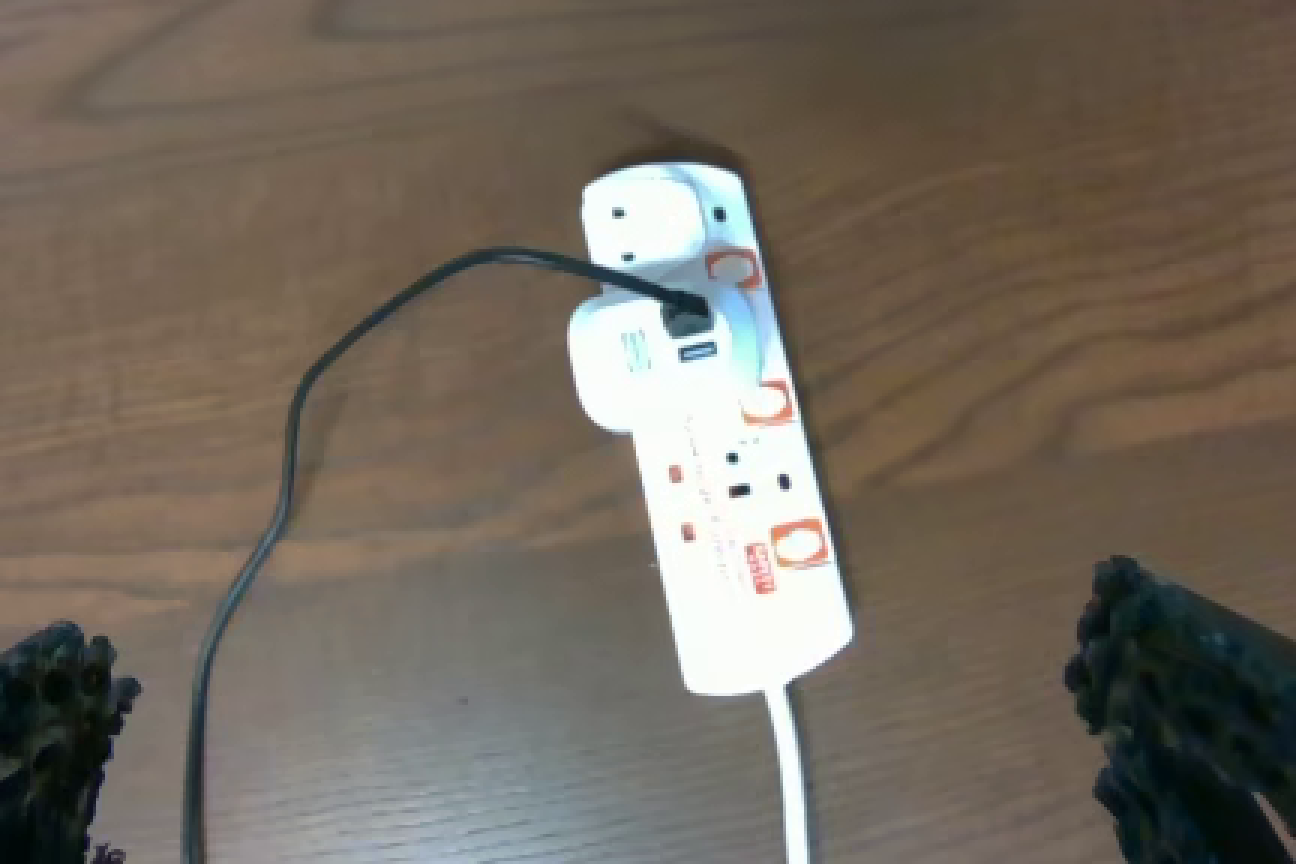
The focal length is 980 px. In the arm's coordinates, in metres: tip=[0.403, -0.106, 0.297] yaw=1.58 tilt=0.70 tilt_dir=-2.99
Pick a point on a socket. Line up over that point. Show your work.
Socket: at (736, 505)
Where the gripper would land: (646, 607)
Error right in the image: about 0.035 m
Error up in the image: about 0.038 m
Image right, in the arm's axes = (cos(yaw), sin(yaw)) = (cos(1.58), sin(1.58)) = (-0.009, 1.000)
Image up, in the arm's axes = (-sin(yaw), cos(yaw)) = (-1.000, -0.009)
Move = error right * image right + error up * image up = 0.035 * (-0.009, 1.000) + 0.038 * (-1.000, -0.009) = (-0.038, 0.035) m
New position = tip + move = (0.403, -0.106) + (-0.038, 0.035) = (0.365, -0.071) m
Distance to move = sqrt((-0.038)^2 + 0.035^2) = 0.052 m
Lined up before moving (within 0.02 m)? 0.052 >= 0.02, so no
